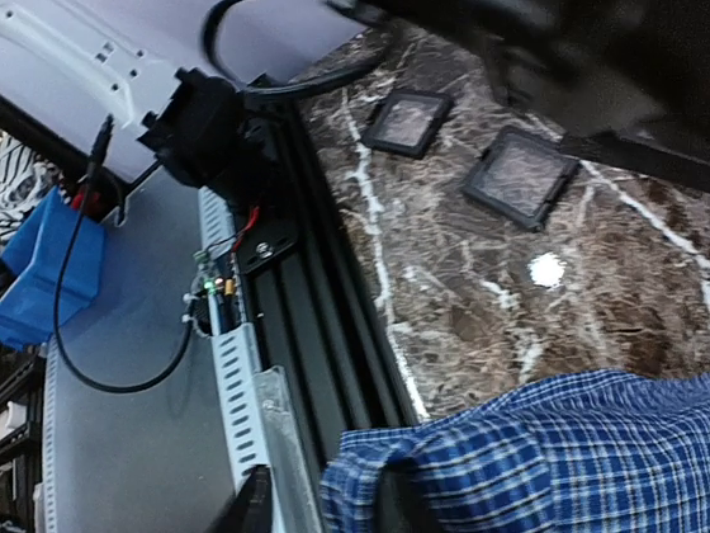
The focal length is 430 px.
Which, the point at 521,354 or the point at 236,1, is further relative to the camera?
the point at 236,1

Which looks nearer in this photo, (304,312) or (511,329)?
(511,329)

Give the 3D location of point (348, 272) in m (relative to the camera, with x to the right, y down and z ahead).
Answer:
(-0.005, 0.004, 0.341)

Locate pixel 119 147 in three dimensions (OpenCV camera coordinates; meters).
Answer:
(-0.347, -0.177, 0.562)

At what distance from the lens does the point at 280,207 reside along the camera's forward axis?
1.308 ft

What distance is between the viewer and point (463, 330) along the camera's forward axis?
0.28m

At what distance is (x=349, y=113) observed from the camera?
16.68 inches

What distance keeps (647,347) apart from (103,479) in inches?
20.00

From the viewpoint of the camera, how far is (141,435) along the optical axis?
375mm

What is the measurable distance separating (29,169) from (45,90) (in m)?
0.17

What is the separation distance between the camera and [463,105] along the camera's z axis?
35.5 cm

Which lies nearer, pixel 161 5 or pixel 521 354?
pixel 521 354

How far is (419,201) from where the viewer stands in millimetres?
337

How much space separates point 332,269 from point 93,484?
368 millimetres

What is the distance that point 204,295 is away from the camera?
1.360 feet

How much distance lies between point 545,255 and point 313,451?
207 millimetres

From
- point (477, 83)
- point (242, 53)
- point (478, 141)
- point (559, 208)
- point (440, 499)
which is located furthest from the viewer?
point (242, 53)

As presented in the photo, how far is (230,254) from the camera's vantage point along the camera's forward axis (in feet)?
1.36

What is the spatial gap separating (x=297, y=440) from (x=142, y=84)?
0.29 metres

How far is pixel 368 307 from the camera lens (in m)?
0.32

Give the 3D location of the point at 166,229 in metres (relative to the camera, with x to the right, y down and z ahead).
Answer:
(-0.232, -0.046, 0.500)

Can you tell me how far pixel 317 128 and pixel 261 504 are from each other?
0.41 metres

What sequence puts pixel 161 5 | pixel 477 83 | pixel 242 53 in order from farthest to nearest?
pixel 242 53 > pixel 161 5 > pixel 477 83
